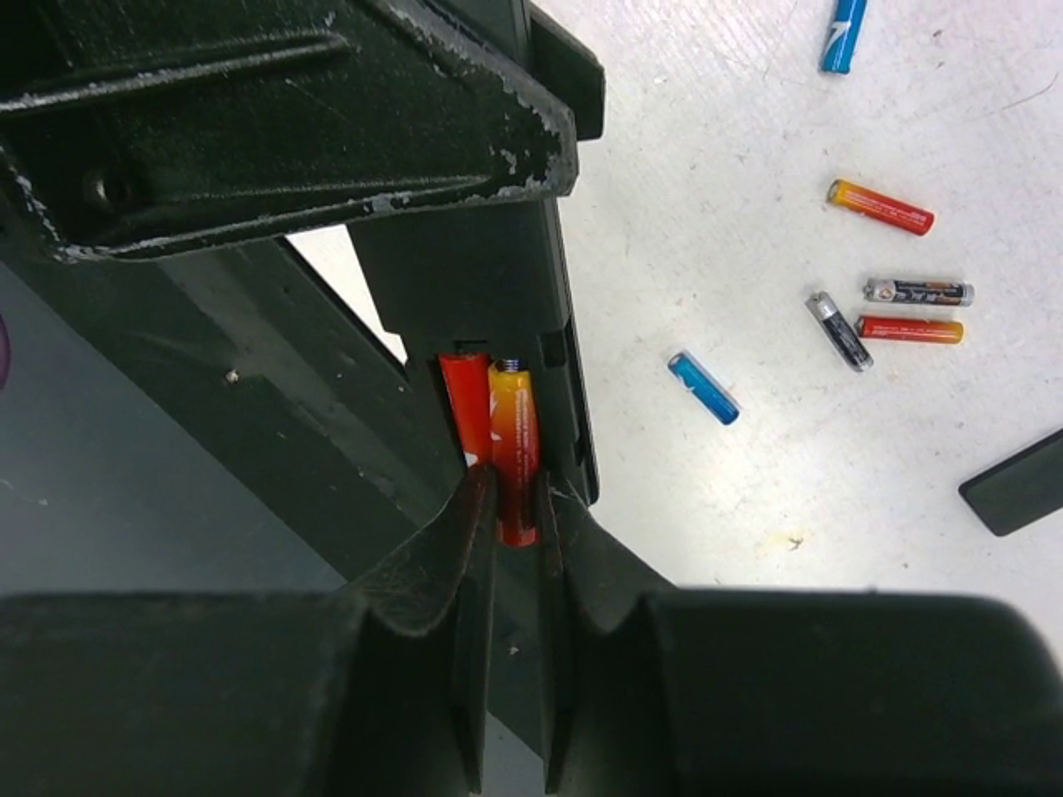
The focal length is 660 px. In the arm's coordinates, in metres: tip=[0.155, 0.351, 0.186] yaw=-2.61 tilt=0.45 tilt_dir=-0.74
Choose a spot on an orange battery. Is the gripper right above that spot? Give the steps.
Orange battery: pixel (512, 445)
Spot straight below the gripper: (575, 273)
Offset right in the image ≈ 0.000 m
Offset up in the image ≈ 0.012 m, after correcting for the viewing angle (in raw pixels, the point is below the landing spot)
Image right, in the arm's axes = (cos(yaw), sin(yaw)) = (cos(-2.61), sin(-2.61)) = (-0.862, -0.507)
Image up, in the arm's axes = (-sin(yaw), cos(yaw)) = (0.507, -0.862)
Move = offset right × image right + offset up × image up = 0.000 × (-0.862, -0.507) + 0.012 × (0.507, -0.862) = (0.006, -0.010) m
Goal = tip + move = (0.155, 0.351) + (0.006, -0.010) = (0.161, 0.341) m
Length of the move = √(0.006² + (-0.010)²) = 0.012 m
Lined up (within 0.02 m)? 0.012 < 0.02, so yes
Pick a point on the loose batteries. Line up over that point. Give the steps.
Loose batteries: pixel (881, 206)
Spot straight below the gripper: (575, 273)
Offset right in the image ≈ 0.127 m
Offset up in the image ≈ 0.037 m
Image right, in the arm's axes = (cos(yaw), sin(yaw)) = (cos(-2.61), sin(-2.61)) = (-0.862, -0.507)
Image up, in the arm's axes = (-sin(yaw), cos(yaw)) = (0.507, -0.862)
Move = offset right × image right + offset up × image up = 0.127 × (-0.862, -0.507) + 0.037 × (0.507, -0.862) = (-0.091, -0.096) m
Goal = tip + move = (0.155, 0.351) + (-0.091, -0.096) = (0.064, 0.255) m
Length of the move = √((-0.091)² + (-0.096)²) = 0.132 m
Already lined up (within 0.02 m)? 0.132 ≥ 0.02, so no
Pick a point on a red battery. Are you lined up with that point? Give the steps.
Red battery: pixel (462, 414)
Spot straight below the gripper: (575, 273)
Offset right in the image ≈ -0.010 m
Offset up in the image ≈ 0.018 m, after correcting for the viewing angle (in raw pixels, the point is below the landing spot)
Image right, in the arm's axes = (cos(yaw), sin(yaw)) = (cos(-2.61), sin(-2.61)) = (-0.862, -0.507)
Image up, in the arm's axes = (-sin(yaw), cos(yaw)) = (0.507, -0.862)
Move = offset right × image right + offset up × image up = -0.010 × (-0.862, -0.507) + 0.018 × (0.507, -0.862) = (0.018, -0.010) m
Goal = tip + move = (0.155, 0.351) + (0.018, -0.010) = (0.173, 0.341) m
Length of the move = √(0.018² + (-0.010)²) = 0.021 m
Lined up (within 0.02 m)? 0.021 ≥ 0.02, so no
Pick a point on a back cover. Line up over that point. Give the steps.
Back cover: pixel (1017, 482)
Spot straight below the gripper: (575, 273)
Offset right in the image ≈ 0.225 m
Offset up in the image ≈ -0.095 m
Image right, in the arm's axes = (cos(yaw), sin(yaw)) = (cos(-2.61), sin(-2.61)) = (-0.862, -0.507)
Image up, in the arm's axes = (-sin(yaw), cos(yaw)) = (0.507, -0.862)
Move = offset right × image right + offset up × image up = 0.225 × (-0.862, -0.507) + (-0.095) × (0.507, -0.862) = (-0.242, -0.032) m
Goal = tip + move = (0.155, 0.351) + (-0.242, -0.032) = (-0.087, 0.319) m
Length of the move = √((-0.242)² + (-0.032)²) = 0.244 m
Already lined up (within 0.02 m)? 0.244 ≥ 0.02, so no
